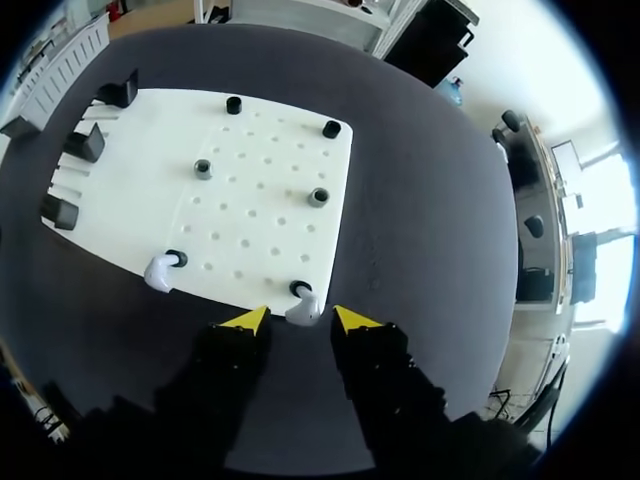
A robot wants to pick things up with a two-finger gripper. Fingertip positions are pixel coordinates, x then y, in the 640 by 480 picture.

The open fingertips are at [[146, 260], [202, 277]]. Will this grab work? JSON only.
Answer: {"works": true}

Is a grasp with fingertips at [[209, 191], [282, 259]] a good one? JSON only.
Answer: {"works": false, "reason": "misses"}

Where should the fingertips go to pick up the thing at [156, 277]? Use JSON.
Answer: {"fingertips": [[147, 262], [199, 275]]}

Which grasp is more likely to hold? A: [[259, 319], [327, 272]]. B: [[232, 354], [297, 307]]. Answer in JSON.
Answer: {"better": "A", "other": "finger_hits_object"}

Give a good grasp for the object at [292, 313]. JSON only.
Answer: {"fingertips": [[266, 291], [325, 303]]}

